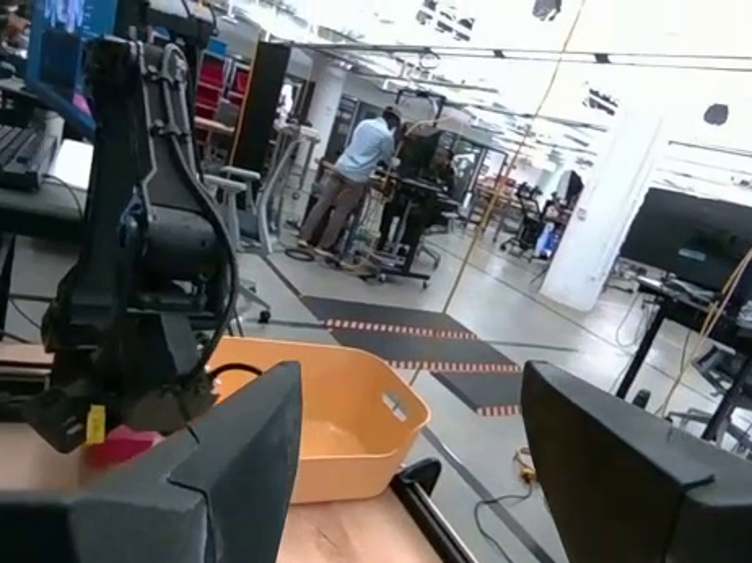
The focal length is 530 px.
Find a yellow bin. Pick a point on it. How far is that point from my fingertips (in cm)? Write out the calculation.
Where the fingertips would meet: at (412, 385), depth ~ 10.9 cm
Yellow bin: at (365, 414), depth ~ 73.2 cm
Forward = object depth - fingertip depth = 73.2 - 10.9 = 62.3 cm
Right of the fingertips ~ -0.5 cm
Down from the fingertips ~ 14.6 cm
Distance = sqrt(forward**2 + right**2 + down**2) = sqrt(62.3**2 + (-0.5)**2 + 14.6**2) = 64.0 cm
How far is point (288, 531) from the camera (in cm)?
55.3
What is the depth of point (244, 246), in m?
3.29
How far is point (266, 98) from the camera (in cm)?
378.5
